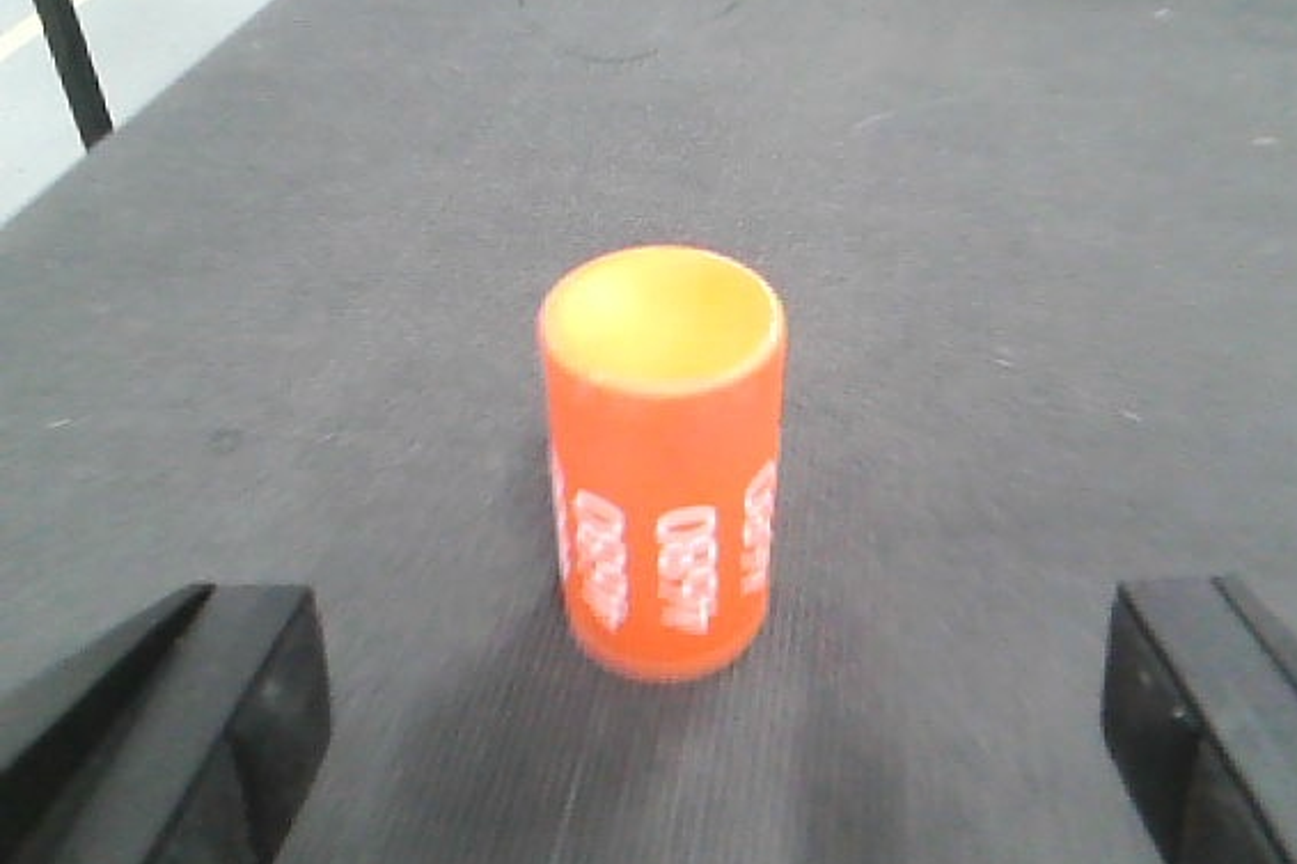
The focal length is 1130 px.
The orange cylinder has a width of 0.041 meters.
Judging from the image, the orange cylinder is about 0.087 meters long.
